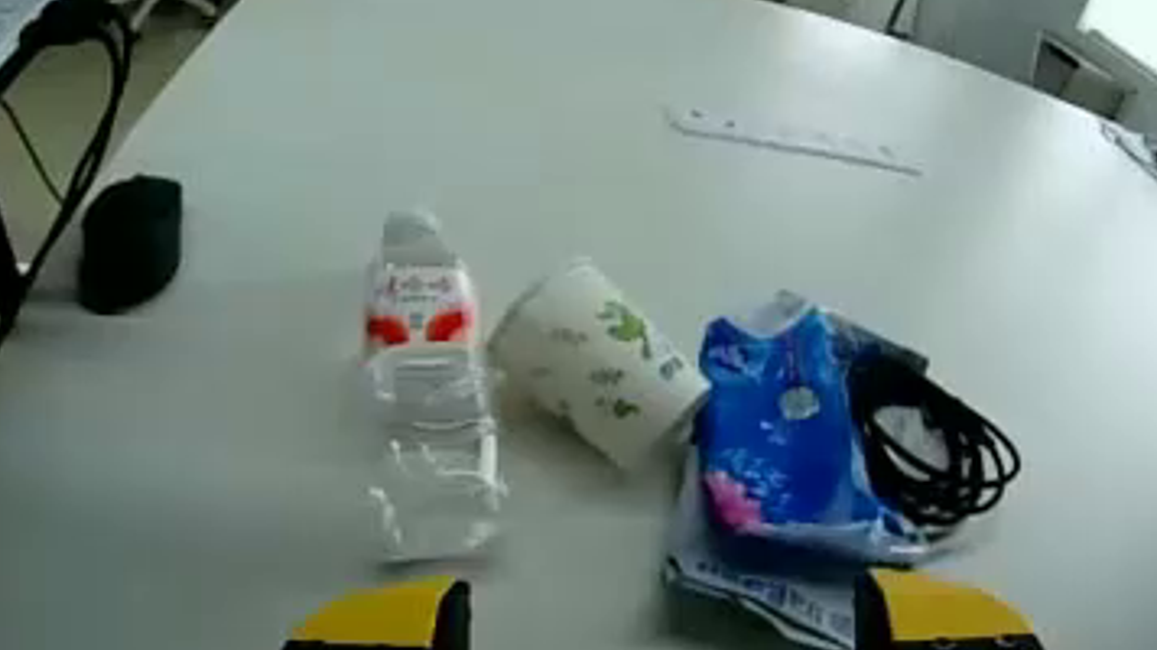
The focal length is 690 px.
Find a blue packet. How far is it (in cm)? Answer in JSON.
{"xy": [781, 433], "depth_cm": 31.3}
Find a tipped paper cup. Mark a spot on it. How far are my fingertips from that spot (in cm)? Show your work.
Where the fingertips would meet: at (649, 548), depth ≈ 12.4 cm
Tipped paper cup: at (599, 365), depth ≈ 27.1 cm
Forward = object depth - fingertip depth = 27.1 - 12.4 = 14.7 cm
Right of the fingertips ≈ -2.3 cm
Down from the fingertips ≈ -1.8 cm
Total distance = √(forward² + right² + down²) = √(14.7² + (-2.3)² + (-1.8)²) = 15.0 cm
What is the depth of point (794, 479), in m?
0.289
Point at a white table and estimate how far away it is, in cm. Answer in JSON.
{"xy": [970, 193], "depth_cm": 70.7}
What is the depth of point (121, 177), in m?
0.338
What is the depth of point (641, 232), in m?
0.453
